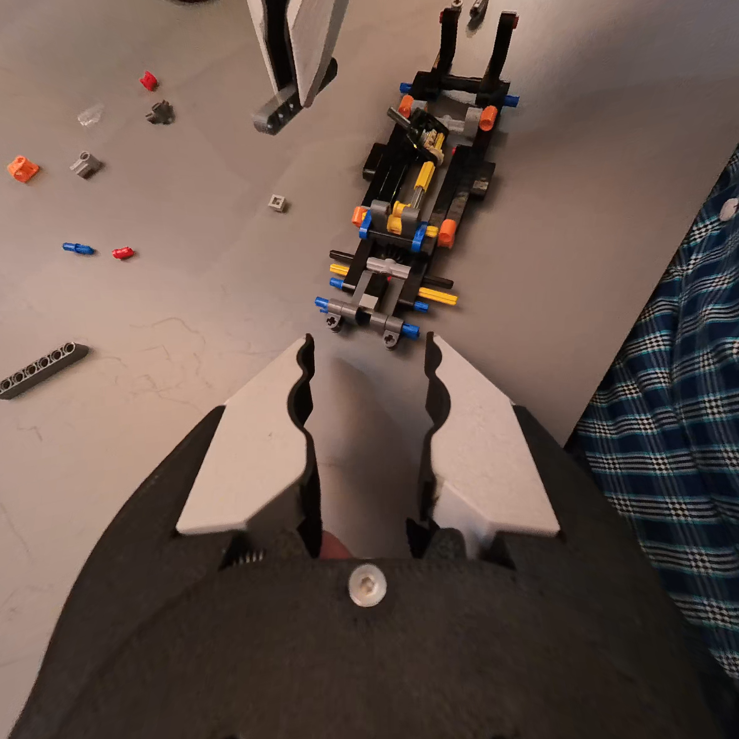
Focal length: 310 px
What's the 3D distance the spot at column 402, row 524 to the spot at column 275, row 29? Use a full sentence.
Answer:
The vector from the spot at column 402, row 524 to the spot at column 275, row 29 has a length of 22.1 centimetres.
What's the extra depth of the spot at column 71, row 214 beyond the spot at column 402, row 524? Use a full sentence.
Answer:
Subtracting the depth of the spot at column 402, row 524 from that of the spot at column 71, row 214 gives 5.2 centimetres.
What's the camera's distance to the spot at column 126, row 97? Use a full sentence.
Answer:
The picture puts the spot at column 126, row 97 at a depth of 21.7 centimetres.
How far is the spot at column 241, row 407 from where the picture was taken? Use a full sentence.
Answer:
The z-distance from the camera to the spot at column 241, row 407 is 9.1 centimetres.
